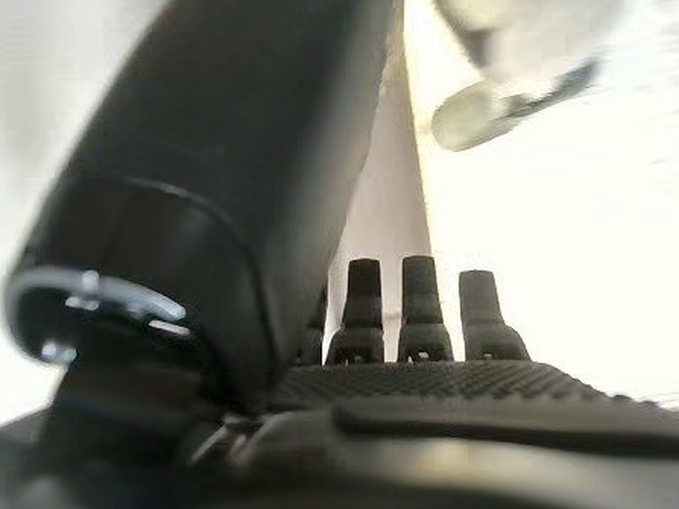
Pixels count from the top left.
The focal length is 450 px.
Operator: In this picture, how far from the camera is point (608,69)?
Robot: Approximately 482 mm
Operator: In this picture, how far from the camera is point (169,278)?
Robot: Approximately 51 mm
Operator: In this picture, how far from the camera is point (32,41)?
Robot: Approximately 292 mm
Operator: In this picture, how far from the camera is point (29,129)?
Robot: Approximately 301 mm
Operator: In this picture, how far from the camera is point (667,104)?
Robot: Approximately 472 mm
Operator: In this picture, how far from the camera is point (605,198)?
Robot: Approximately 516 mm
